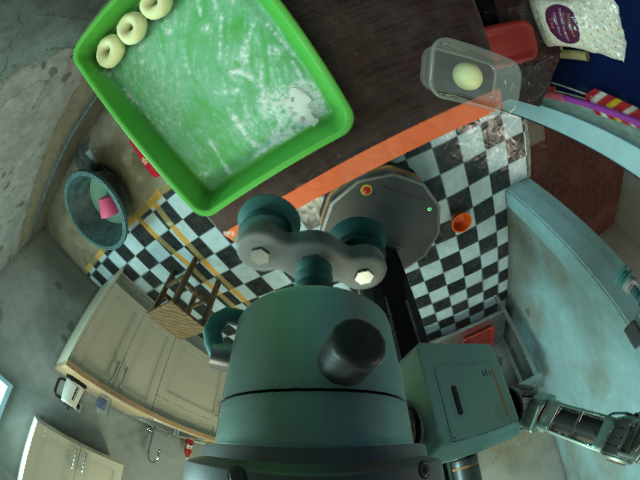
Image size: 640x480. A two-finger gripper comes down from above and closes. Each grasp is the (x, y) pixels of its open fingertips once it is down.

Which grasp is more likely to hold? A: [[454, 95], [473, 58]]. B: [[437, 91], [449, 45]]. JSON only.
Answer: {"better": "A", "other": "misses"}

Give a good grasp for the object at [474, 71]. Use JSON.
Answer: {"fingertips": [[462, 56], [462, 95]]}

